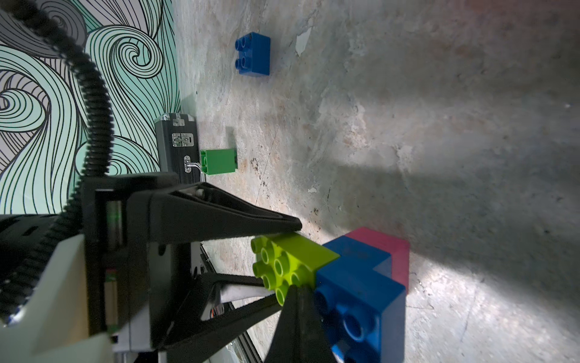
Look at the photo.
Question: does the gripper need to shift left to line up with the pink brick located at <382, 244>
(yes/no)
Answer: No.

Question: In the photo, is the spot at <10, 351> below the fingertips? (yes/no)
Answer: Yes.

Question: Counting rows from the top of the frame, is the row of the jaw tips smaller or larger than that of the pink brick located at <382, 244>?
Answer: Larger.

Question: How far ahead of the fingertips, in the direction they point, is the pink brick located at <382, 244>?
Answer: 2.4 cm.

